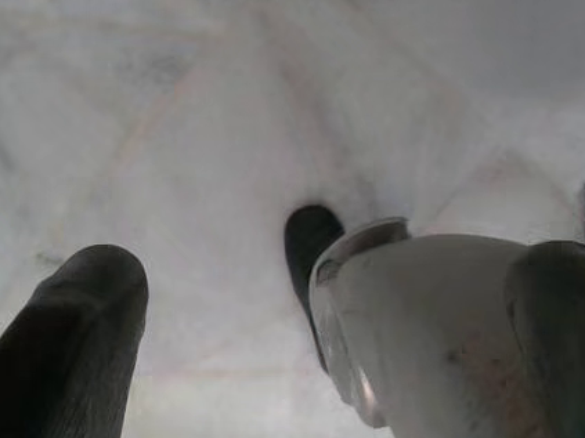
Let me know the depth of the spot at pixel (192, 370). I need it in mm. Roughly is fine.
597
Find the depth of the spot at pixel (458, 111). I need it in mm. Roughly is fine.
569
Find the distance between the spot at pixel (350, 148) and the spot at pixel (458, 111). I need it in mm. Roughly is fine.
114
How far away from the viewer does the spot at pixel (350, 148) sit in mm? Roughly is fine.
574
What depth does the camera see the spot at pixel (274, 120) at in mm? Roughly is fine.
571
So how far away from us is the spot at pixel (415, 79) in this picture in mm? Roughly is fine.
566
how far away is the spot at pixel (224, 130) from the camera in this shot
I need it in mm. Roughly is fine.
573
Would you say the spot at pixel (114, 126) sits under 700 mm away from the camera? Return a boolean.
True
